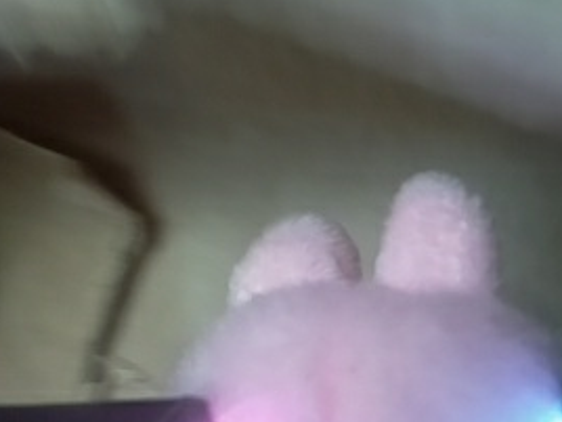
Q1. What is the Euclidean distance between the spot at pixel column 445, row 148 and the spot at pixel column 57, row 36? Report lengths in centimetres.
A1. 10.3 centimetres

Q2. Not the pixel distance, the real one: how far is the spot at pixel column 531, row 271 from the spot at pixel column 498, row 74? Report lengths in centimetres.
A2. 4.4 centimetres

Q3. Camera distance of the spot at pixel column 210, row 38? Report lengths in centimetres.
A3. 17.1 centimetres

